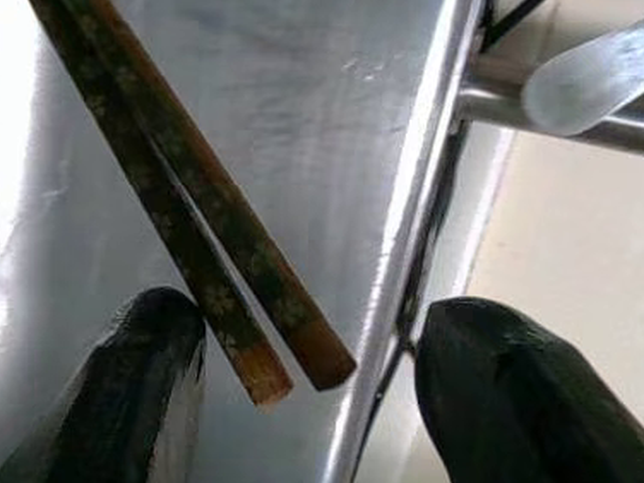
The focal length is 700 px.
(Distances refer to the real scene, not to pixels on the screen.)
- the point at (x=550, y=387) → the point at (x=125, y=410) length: 4.3 centimetres
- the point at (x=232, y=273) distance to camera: 10.7 centimetres
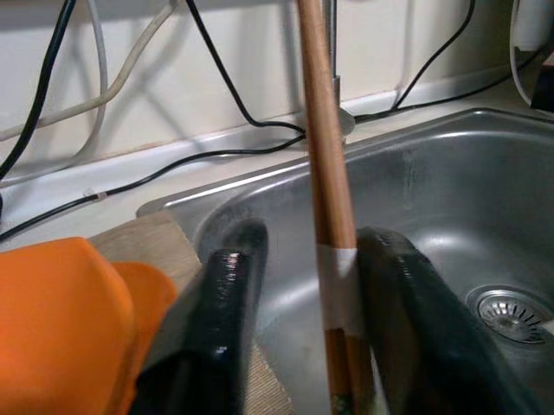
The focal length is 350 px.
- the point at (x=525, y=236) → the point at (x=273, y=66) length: 42.5 centimetres
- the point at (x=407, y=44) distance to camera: 53.9 centimetres
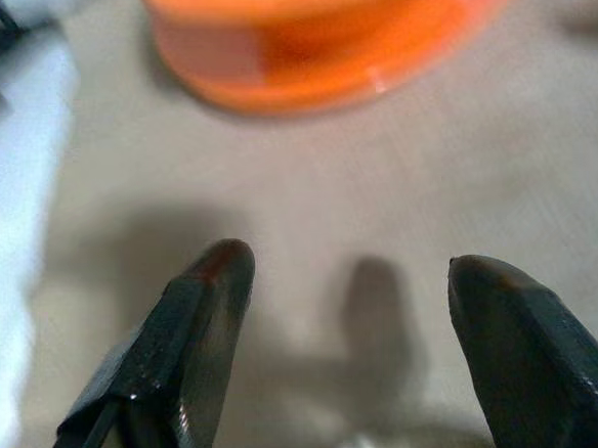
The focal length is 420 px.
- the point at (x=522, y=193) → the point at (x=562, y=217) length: 1.4 centimetres
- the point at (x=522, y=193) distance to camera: 13.0 centimetres
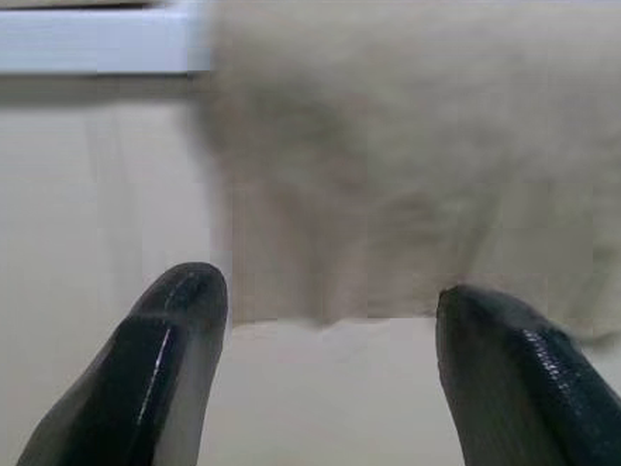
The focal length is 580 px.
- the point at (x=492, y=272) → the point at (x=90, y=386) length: 42.9 centimetres
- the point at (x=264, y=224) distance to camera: 42.9 centimetres
